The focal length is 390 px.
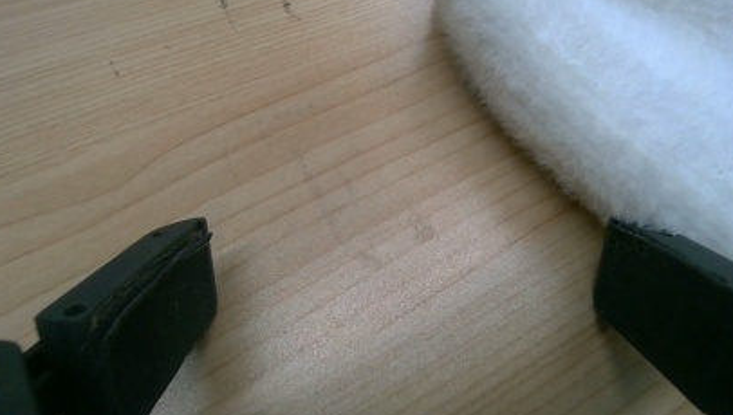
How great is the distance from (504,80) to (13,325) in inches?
6.12

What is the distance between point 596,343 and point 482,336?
3.3 centimetres

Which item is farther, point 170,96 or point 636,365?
point 170,96

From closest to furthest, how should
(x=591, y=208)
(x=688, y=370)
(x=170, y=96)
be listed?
(x=688, y=370)
(x=591, y=208)
(x=170, y=96)

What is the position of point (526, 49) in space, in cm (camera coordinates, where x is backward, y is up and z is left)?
(-10.4, 4.2, -4.2)

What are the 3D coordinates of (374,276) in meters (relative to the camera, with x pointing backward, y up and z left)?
(-0.118, -0.021, -0.002)

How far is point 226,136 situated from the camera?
0.135 metres

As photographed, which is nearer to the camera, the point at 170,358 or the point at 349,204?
the point at 170,358

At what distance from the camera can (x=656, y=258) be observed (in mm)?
77

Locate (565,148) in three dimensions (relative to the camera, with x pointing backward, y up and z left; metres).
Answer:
(-0.099, 0.015, -0.050)

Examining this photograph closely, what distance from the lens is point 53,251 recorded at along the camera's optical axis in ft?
0.389

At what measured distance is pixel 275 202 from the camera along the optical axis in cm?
12.6

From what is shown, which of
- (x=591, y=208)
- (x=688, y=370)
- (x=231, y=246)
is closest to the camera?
(x=688, y=370)

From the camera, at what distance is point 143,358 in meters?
0.066

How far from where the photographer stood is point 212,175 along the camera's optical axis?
0.129 meters

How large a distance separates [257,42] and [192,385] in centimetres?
12.2

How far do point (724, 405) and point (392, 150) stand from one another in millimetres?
100

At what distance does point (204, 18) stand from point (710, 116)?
0.177 meters

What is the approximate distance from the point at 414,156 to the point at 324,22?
0.227ft

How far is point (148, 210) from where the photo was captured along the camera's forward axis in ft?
0.407

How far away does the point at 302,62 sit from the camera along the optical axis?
5.82 inches

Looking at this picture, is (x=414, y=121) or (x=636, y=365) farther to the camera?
(x=414, y=121)

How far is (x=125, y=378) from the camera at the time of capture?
0.062 metres
